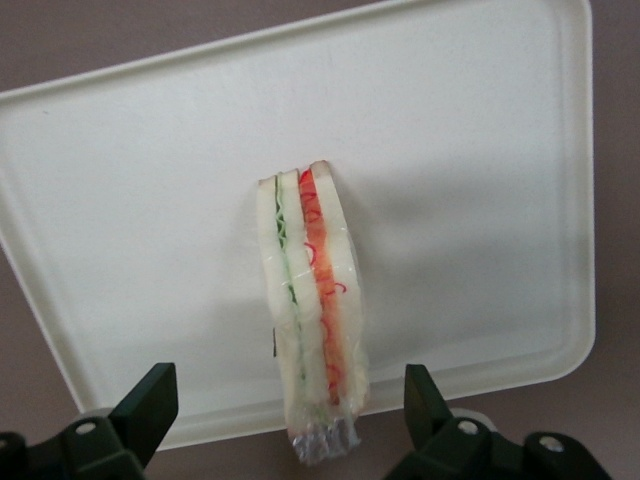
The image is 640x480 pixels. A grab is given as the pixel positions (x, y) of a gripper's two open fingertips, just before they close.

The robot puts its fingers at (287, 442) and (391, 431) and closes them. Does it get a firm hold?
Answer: No

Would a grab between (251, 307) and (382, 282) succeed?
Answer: Yes

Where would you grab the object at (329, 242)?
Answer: [[253, 314], [381, 284]]

